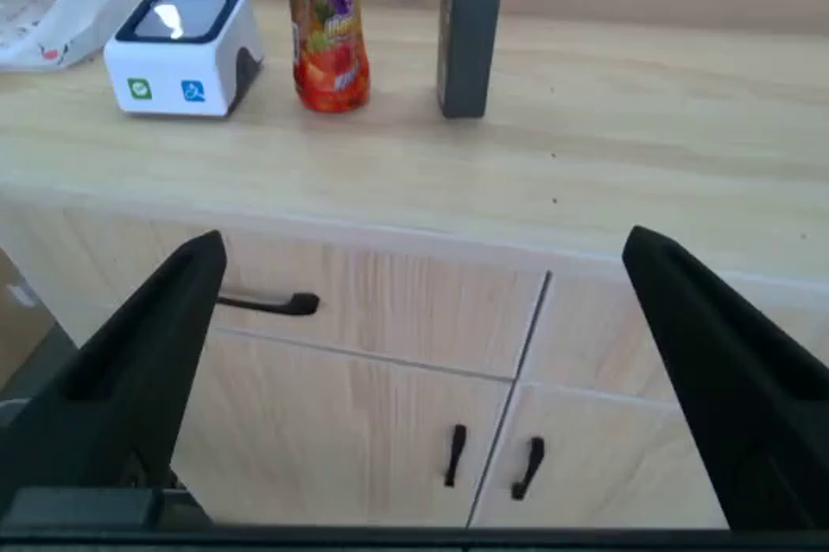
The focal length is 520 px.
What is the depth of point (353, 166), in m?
0.383
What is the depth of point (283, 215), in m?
0.354
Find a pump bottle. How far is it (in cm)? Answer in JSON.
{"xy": [467, 49], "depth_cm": 37.9}
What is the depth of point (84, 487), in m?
0.062
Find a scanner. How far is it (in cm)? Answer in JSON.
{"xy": [185, 52], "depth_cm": 39.0}
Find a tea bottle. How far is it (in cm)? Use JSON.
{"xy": [329, 48], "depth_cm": 39.1}
